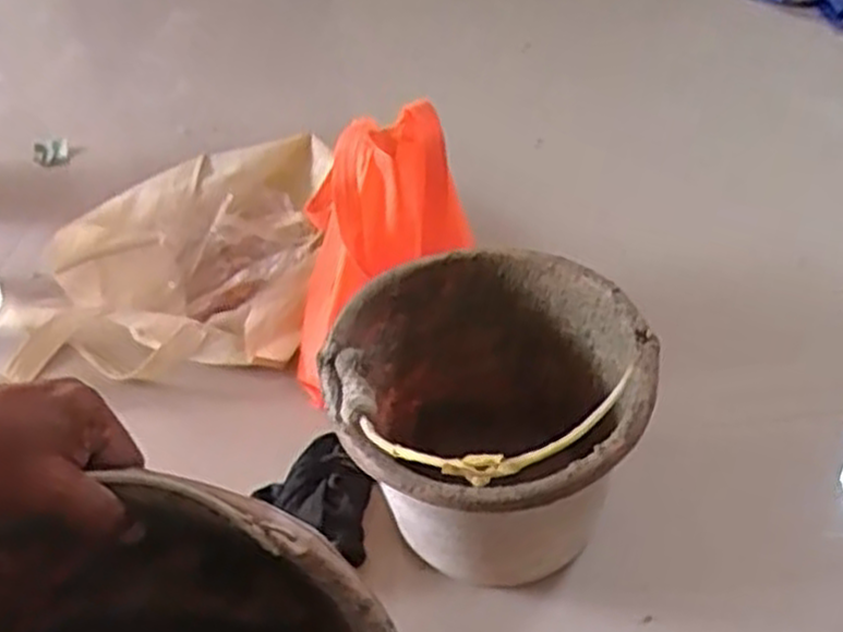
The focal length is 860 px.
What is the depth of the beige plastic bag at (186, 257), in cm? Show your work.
Endpoints: (3, 376), (327, 148)
True size: about 47.5 cm
Size in pixels = sqrt((327 - 3)^2 + (376 - 148)^2) = 396 px
Distance = focal length * true size / size in pixels = 860 * 47.5 / 396 = 103.2 cm
